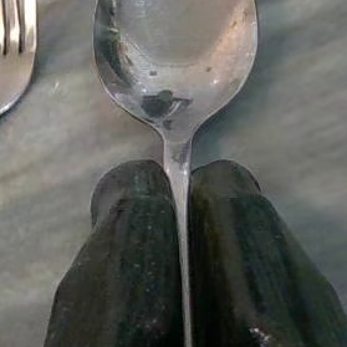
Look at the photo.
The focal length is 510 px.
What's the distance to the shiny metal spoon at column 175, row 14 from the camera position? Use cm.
About 12 cm.
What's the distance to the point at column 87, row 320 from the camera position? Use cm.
About 6 cm.
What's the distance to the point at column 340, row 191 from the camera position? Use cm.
About 9 cm.
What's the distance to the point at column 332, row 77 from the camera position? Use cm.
About 11 cm.
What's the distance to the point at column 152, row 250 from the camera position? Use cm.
About 7 cm.
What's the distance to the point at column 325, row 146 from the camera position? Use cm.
About 10 cm.
